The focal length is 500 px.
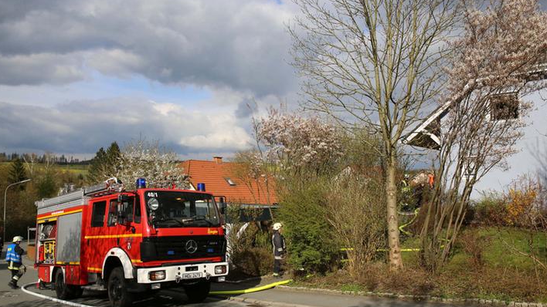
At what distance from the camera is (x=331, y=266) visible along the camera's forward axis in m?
14.5

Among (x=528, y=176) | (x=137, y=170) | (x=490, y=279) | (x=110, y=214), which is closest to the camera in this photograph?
(x=490, y=279)

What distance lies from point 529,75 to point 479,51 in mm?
1641

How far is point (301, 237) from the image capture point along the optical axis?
46.0 feet

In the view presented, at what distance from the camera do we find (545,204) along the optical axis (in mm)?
15279

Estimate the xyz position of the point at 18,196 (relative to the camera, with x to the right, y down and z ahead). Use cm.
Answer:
(-3793, 638, 7367)

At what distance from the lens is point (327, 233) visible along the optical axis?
14.0 m

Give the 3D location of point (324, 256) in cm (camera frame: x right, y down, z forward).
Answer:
(140, 286, 1391)

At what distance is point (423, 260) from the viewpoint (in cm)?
1277

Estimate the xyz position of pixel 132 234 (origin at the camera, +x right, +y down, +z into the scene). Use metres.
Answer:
(-3.19, 1.85, 11.29)

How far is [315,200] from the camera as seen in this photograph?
14335 mm

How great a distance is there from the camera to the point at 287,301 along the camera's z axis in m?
11.8

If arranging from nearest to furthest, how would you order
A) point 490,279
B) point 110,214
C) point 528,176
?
point 490,279 < point 110,214 < point 528,176

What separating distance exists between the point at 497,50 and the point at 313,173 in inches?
342

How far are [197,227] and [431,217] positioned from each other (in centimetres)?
711

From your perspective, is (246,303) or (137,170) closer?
(246,303)

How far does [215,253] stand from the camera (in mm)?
12117

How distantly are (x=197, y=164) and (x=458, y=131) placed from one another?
3056 cm

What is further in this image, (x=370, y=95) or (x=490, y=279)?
(x=370, y=95)

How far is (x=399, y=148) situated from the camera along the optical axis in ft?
52.5

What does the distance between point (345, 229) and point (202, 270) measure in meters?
4.23

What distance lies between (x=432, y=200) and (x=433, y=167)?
92 cm
